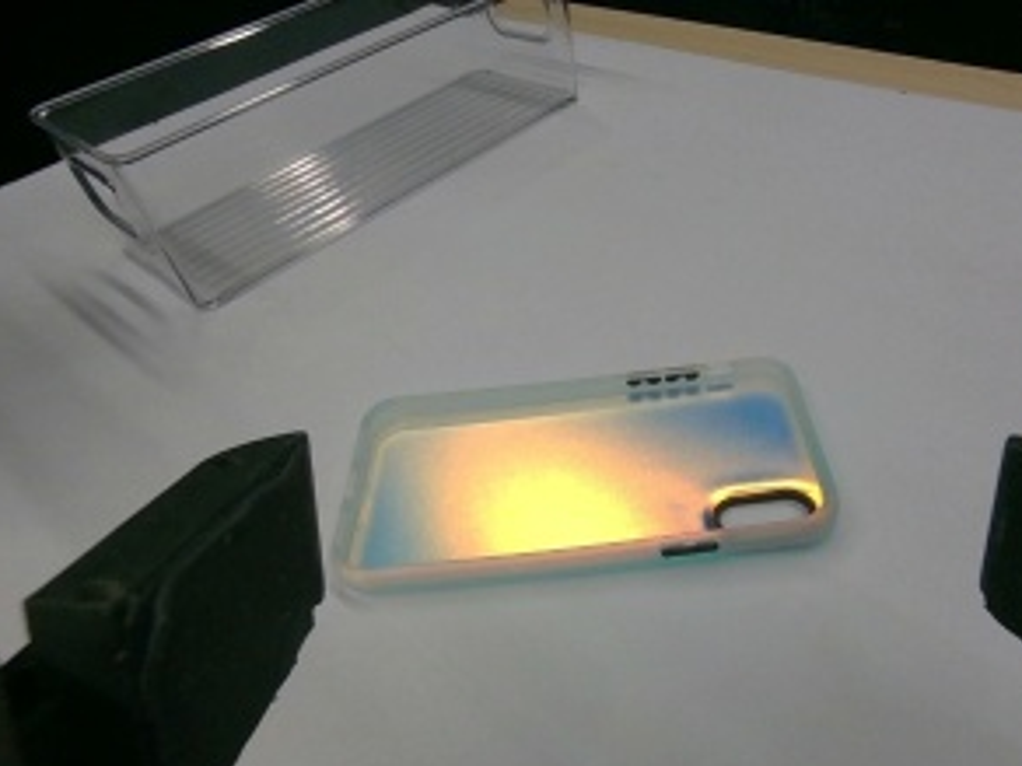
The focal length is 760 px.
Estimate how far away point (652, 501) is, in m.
0.231
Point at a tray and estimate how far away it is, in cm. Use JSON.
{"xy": [246, 145], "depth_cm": 32.9}
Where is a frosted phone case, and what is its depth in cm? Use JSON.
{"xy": [652, 463], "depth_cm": 24.3}
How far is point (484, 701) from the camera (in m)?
0.193
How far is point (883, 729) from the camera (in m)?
0.176
